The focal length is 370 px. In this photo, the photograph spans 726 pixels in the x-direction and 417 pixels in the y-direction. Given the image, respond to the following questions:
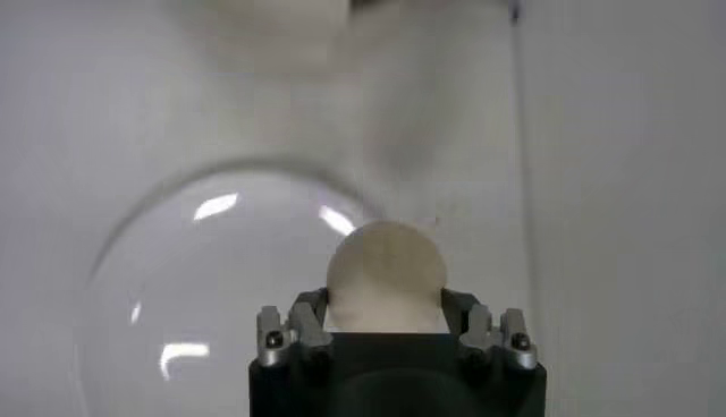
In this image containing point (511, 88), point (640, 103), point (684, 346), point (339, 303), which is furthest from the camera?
point (511, 88)

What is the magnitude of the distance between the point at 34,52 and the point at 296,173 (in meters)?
0.27

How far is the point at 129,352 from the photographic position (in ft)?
1.11

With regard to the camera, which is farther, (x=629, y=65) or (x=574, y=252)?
(x=574, y=252)

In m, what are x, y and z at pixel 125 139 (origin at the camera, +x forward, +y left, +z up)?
(0.357, 0.235, 0.068)

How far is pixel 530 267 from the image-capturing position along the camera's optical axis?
1.483ft

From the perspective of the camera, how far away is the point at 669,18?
31.7 centimetres

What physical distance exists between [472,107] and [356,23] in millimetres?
169

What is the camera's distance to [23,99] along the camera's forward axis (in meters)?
0.34

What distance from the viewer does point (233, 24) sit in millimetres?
391

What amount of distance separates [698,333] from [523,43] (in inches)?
14.56

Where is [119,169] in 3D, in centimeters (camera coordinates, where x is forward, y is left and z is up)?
(35.4, 23.8, 3.9)

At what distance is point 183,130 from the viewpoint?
371 mm

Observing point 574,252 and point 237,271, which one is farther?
point 574,252

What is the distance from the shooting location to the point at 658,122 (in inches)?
12.80

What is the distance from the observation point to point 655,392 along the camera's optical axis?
33.0 cm

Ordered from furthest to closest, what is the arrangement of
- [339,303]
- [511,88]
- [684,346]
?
[511,88] → [684,346] → [339,303]

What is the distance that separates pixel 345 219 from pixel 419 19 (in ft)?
0.85

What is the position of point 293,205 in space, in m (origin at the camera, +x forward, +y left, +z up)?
(0.377, 0.075, 0.005)

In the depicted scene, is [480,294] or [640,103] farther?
[480,294]

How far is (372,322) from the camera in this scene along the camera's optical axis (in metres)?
0.21

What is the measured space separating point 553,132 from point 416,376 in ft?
1.34

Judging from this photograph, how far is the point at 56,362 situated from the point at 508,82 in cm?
56.2
